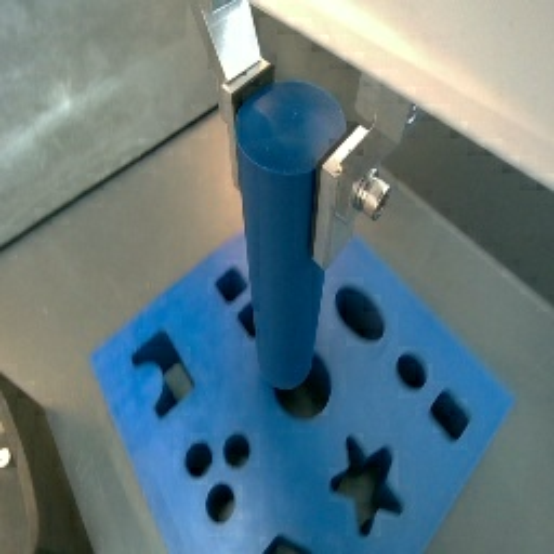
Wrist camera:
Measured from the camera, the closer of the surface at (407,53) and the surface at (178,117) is the surface at (407,53).
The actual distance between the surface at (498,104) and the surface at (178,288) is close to 256 mm.
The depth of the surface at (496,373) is 298 mm.
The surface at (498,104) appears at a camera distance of 68 mm.
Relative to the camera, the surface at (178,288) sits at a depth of 288 mm.
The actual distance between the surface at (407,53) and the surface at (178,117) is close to 434 mm.
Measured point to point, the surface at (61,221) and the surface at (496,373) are 475 mm apart.
